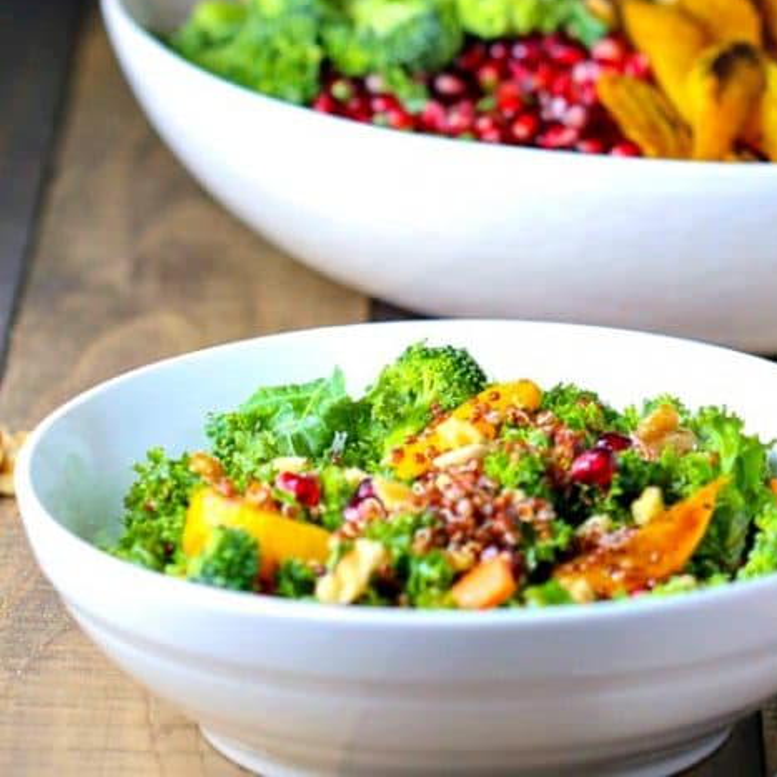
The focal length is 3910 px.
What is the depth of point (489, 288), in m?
0.982
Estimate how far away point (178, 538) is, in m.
0.812
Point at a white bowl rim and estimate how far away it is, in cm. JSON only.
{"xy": [451, 618], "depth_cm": 75.9}
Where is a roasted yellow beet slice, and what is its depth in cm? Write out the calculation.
Position in the image: (643, 549)
Endpoints: (569, 591), (722, 485)
Span in the image = √((722 - 569)² + (591 - 485)²) = 186 px
True span ≈ 3.8 cm
Distance from the camera = focal length · true span / span in the image = 3910 · 3.8 / 186 = 79.9 cm
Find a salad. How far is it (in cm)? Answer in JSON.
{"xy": [714, 27], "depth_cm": 103.2}
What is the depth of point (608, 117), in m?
1.003
